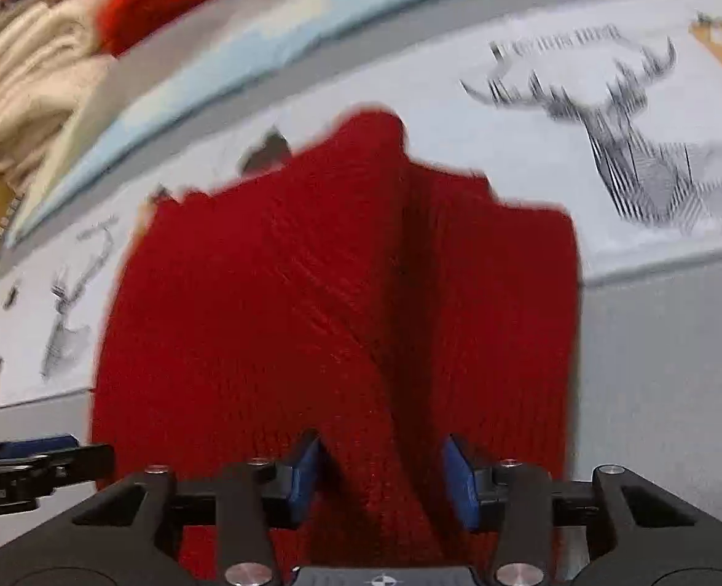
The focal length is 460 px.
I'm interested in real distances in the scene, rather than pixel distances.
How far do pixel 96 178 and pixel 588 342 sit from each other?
812mm

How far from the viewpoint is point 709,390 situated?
16.7cm

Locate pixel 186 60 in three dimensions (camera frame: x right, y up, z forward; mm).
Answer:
(-304, 408, 686)

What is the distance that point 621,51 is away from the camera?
304 mm

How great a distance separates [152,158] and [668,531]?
70.2 centimetres

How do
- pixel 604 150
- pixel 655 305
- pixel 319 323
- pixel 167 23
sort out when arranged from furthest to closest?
pixel 167 23 → pixel 604 150 → pixel 655 305 → pixel 319 323

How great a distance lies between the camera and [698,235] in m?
0.206

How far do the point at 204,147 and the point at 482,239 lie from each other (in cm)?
42.7

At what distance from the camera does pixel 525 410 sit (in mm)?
183

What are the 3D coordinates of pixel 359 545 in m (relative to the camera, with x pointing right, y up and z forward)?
(-0.001, -0.077, 0.126)

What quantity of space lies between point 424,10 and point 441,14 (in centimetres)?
3.4

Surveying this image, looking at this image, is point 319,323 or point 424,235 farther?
point 424,235

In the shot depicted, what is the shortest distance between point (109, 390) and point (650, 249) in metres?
0.310

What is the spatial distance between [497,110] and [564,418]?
24.6 cm

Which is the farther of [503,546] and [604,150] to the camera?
[604,150]

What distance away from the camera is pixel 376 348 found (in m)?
0.156

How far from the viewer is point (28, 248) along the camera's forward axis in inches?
30.04

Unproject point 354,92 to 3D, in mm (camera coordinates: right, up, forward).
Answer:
(-9, 203, 436)

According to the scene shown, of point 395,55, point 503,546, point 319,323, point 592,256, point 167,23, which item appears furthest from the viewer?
point 167,23

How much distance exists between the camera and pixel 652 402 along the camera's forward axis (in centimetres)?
18.0

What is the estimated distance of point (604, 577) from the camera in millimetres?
48

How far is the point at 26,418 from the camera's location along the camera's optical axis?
0.454 m

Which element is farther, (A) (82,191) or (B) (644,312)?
(A) (82,191)
